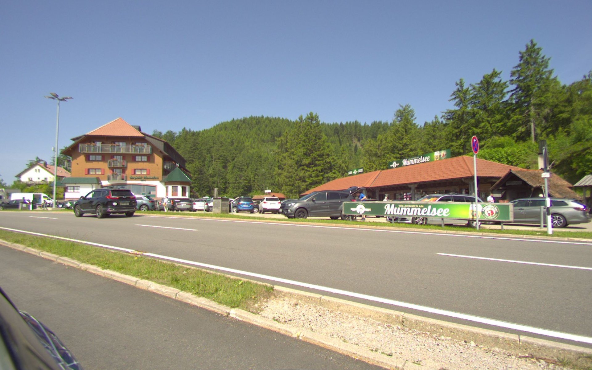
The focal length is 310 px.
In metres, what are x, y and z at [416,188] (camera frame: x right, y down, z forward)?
(14.07, 0.55, 34.58)

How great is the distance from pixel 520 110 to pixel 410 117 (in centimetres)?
2079

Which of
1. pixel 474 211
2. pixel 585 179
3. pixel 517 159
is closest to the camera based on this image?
pixel 474 211

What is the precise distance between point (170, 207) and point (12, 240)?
95.6ft

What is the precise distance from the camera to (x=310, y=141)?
6669 cm

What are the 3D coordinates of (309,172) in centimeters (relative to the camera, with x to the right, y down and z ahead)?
(397, -244, 6833)

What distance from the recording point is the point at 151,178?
6821 centimetres

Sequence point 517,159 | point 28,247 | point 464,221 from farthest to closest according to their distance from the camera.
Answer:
point 517,159, point 464,221, point 28,247

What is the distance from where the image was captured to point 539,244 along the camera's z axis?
304 inches

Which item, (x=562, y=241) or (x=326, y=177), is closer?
(x=562, y=241)

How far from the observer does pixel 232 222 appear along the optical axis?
14459 mm

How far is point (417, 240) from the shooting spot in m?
8.51

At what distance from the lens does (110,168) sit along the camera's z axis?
66665 mm

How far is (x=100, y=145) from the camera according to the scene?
65.4 meters

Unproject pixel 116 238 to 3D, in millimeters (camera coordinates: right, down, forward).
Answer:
(-5275, 1606, 9267)

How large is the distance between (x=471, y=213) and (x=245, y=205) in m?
23.1

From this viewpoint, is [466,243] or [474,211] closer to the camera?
[466,243]

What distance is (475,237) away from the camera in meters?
8.84

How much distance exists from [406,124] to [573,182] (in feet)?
138

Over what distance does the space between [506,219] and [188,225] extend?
11697 millimetres

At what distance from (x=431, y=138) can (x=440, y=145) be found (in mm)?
2695

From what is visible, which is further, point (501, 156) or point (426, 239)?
point (501, 156)

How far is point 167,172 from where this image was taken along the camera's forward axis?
247ft
